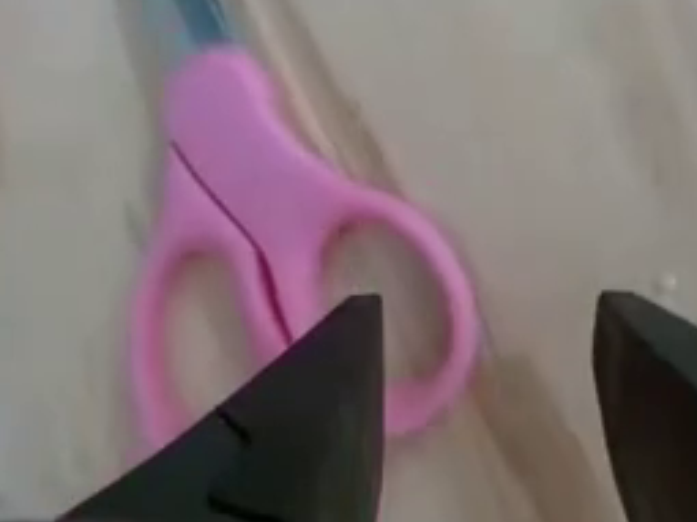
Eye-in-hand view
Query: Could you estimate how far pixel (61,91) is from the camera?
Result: Roughly 16.1 centimeters.
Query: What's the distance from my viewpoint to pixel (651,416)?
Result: Roughly 8.4 centimeters.
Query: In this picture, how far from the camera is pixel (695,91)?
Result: Roughly 12.7 centimeters.
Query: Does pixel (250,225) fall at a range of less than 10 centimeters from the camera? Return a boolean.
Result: False
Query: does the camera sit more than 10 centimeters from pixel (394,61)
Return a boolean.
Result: True
